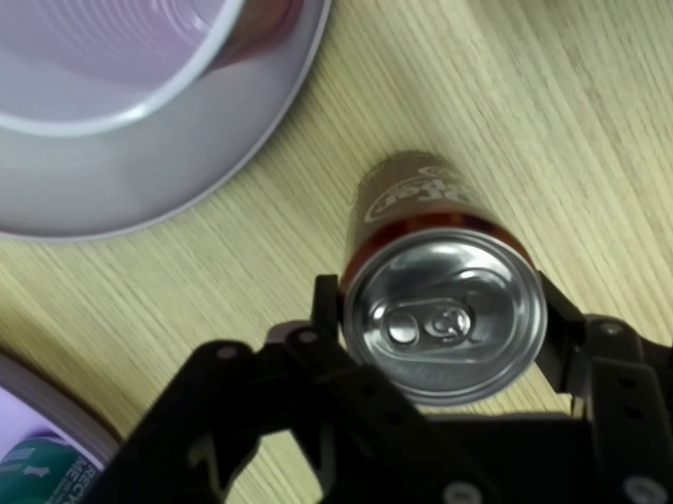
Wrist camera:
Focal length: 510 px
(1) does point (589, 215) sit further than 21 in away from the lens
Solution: no
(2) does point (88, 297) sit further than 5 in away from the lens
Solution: yes
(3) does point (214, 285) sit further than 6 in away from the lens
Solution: yes
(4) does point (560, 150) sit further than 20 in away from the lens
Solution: no
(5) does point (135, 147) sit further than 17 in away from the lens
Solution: no
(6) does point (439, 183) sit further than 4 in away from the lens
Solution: yes
